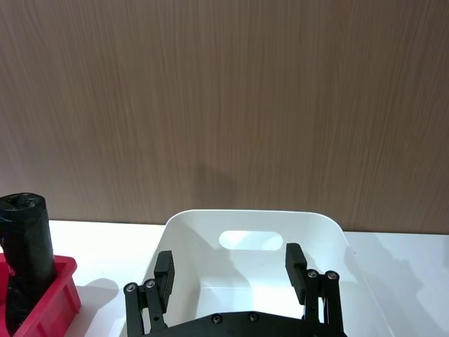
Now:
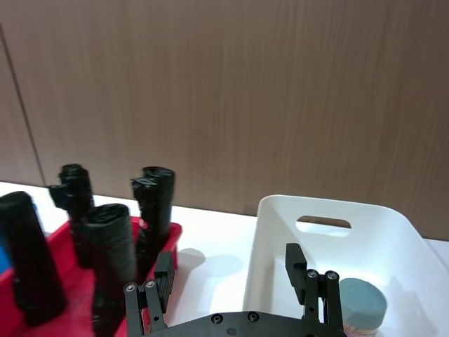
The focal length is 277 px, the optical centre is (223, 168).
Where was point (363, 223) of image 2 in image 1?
[294, 233]
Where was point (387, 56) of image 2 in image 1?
[310, 29]
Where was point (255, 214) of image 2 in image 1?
hidden
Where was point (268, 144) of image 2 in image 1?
[187, 143]
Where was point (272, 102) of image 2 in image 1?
[184, 94]
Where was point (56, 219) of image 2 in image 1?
out of view
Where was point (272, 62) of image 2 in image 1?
[176, 43]
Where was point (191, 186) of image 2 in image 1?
[109, 198]
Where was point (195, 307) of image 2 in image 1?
out of view
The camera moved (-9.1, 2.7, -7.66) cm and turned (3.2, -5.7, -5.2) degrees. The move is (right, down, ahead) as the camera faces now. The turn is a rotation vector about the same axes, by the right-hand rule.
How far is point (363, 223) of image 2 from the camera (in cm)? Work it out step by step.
Same point in image 1: (294, 233)
Lens distortion: small
With the camera's turn undone = (294, 233) rotated by (-3.2, 5.7, 5.2) degrees = (318, 260)
Parallax in x = 318 - 363 = -45 px
Pixels from centre = 318 - 223 = 95 px
Depth = (focal length × move right - pixels from centre × move ahead) / parallax = (277 × (-9.1) - 95 × (-7.66)) / (-45) = (-2520.7 - (-727.7)) / (-45) = -1793 / (-45) = 39.8 cm
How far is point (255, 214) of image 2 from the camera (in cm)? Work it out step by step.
Same point in image 1: hidden, so can't triangulate
Depth ≈ 57.0 cm
